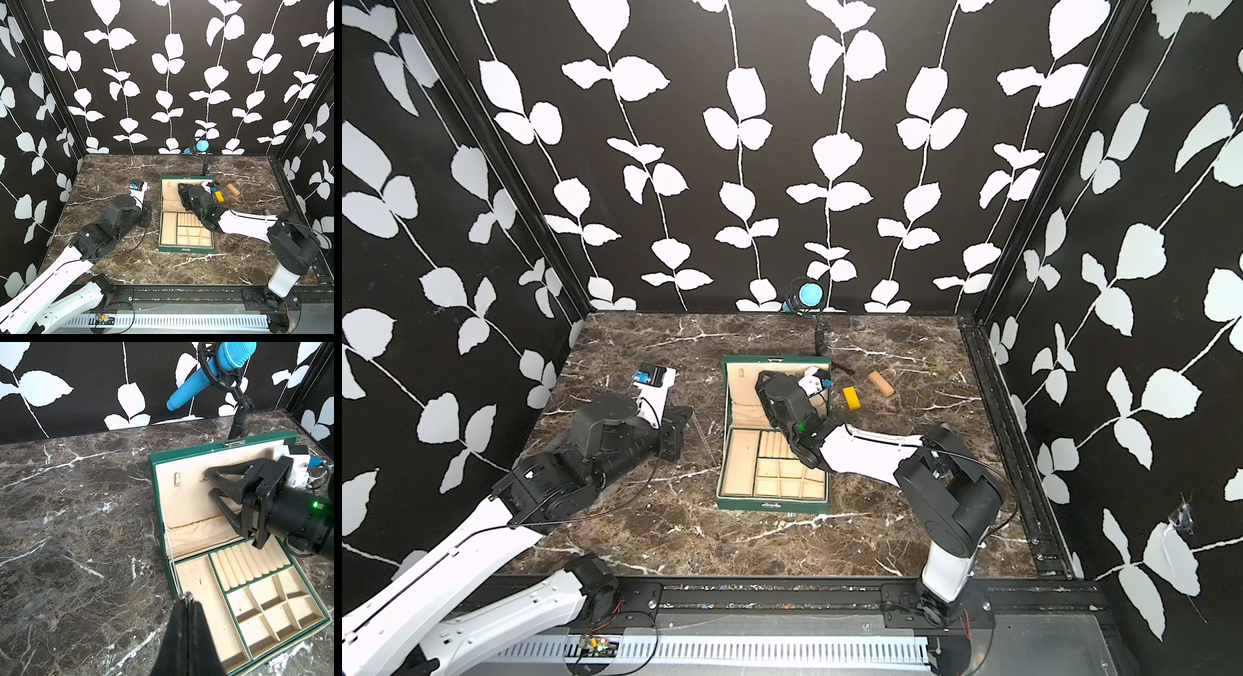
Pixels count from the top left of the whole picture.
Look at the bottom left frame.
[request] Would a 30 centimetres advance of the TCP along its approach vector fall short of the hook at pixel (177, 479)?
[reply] no
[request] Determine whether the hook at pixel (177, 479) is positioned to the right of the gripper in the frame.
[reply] no
